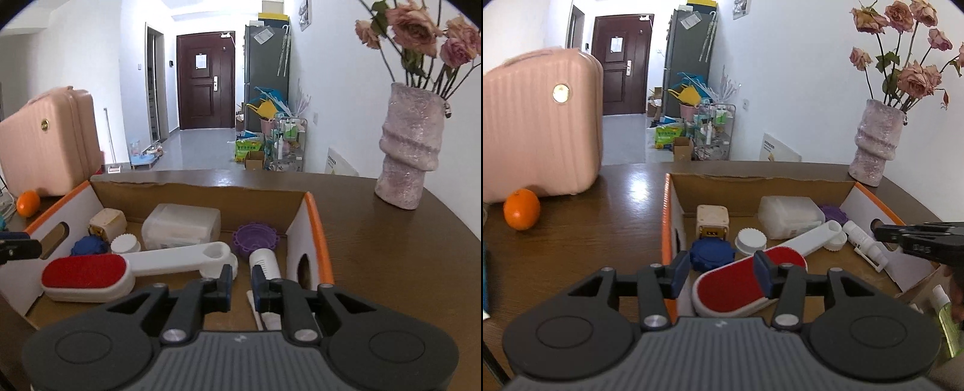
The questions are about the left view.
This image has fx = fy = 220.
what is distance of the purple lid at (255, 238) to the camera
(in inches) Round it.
10 inches
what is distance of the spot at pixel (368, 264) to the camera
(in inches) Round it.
10 inches
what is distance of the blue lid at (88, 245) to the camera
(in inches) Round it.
9 inches
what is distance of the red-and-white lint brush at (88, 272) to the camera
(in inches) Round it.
7 inches
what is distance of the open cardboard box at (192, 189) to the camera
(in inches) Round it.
11 inches
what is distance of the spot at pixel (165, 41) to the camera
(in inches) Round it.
115 inches
